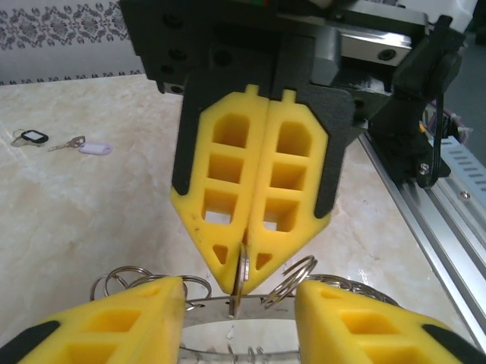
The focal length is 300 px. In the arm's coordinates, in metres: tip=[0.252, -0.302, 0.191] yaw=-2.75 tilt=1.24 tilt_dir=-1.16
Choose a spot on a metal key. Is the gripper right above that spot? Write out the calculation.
Metal key: pixel (77, 142)
Going straight down, the gripper lands at: (240, 293)
Gap right in the image ≈ -0.250 m
Gap up in the image ≈ 0.310 m
Image right, in the arm's axes = (cos(yaw), sin(yaw)) = (cos(-2.75), sin(-2.75)) = (-0.924, -0.382)
Image up, in the arm's axes = (-sin(yaw), cos(yaw)) = (0.382, -0.924)
Move = gap right * image right + gap up * image up = -0.250 * (-0.924, -0.382) + 0.310 * (0.382, -0.924) = (0.349, -0.191) m
Target = tip + move = (0.252, -0.302) + (0.349, -0.191) = (0.601, -0.493) m
Distance to move = sqrt(0.349^2 + (-0.191)^2) = 0.398 m
Lined up (within 0.02 m)? 0.398 >= 0.02, so no
